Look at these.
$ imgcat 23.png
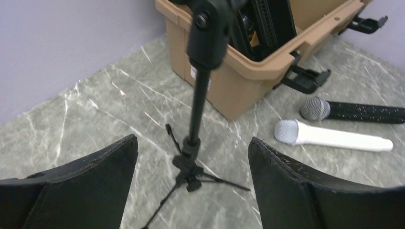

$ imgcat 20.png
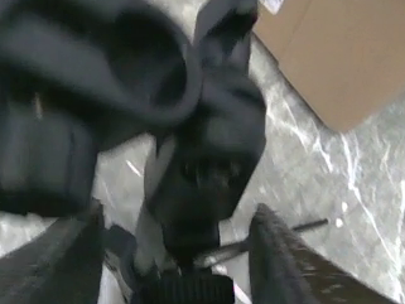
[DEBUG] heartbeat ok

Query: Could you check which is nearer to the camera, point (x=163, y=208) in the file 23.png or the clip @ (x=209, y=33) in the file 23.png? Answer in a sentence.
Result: Weighing point (x=163, y=208) in the file 23.png against the clip @ (x=209, y=33) in the file 23.png for camera distance, the nearer is the clip @ (x=209, y=33) in the file 23.png.
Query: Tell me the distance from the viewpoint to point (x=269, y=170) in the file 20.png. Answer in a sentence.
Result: Relative to the camera, point (x=269, y=170) in the file 20.png sits at a depth of 30.9 cm.
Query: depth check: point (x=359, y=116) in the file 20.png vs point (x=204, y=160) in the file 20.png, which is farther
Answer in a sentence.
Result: Out of point (x=359, y=116) in the file 20.png and point (x=204, y=160) in the file 20.png, the one further from the camera is point (x=359, y=116) in the file 20.png.
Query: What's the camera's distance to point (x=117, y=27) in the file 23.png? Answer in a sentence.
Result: From the lens, point (x=117, y=27) in the file 23.png is about 44.5 cm away.
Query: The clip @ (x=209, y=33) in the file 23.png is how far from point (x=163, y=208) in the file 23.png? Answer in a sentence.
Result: The distance from point (x=163, y=208) in the file 23.png to the clip @ (x=209, y=33) in the file 23.png is 30.0 cm.
